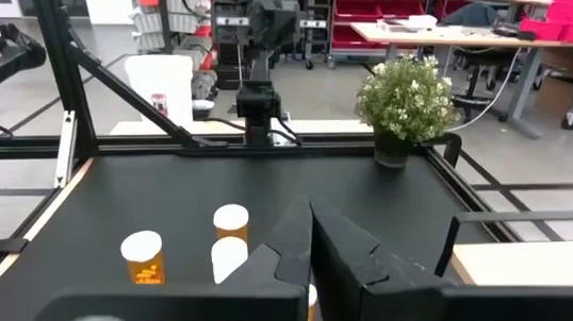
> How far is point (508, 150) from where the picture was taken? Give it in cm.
265.6 cm.
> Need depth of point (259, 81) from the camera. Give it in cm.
67.2 cm.
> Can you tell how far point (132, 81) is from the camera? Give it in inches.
88.6 in.
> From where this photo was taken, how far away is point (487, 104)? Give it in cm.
316.3 cm.
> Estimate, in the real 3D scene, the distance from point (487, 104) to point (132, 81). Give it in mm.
2991 mm.
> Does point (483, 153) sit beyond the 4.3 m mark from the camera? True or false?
False.
